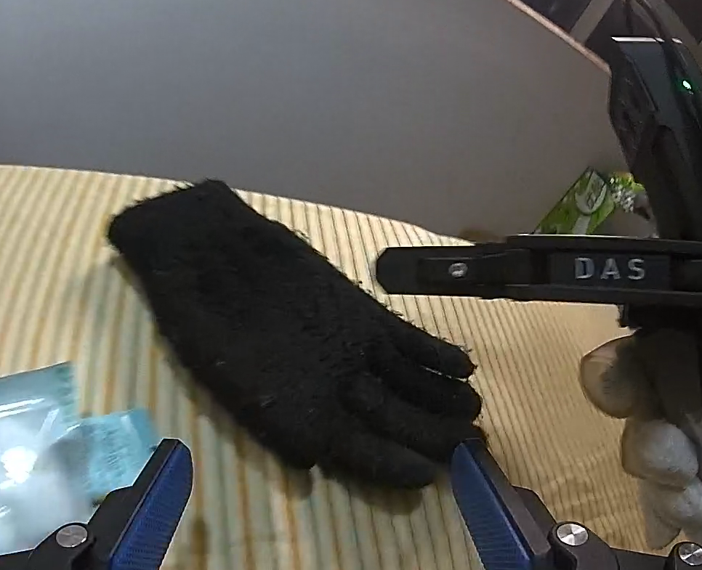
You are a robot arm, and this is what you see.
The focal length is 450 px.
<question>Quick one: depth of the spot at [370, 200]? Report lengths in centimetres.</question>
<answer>approximately 75.8 centimetres</answer>
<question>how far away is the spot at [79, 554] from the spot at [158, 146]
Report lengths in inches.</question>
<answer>approximately 24.4 inches</answer>
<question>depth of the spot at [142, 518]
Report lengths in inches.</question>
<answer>approximately 3.0 inches</answer>
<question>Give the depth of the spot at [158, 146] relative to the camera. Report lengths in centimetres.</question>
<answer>approximately 57.9 centimetres</answer>
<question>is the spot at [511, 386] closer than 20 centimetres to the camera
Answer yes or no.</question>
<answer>no</answer>
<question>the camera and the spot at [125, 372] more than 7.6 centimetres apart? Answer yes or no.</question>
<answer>yes</answer>
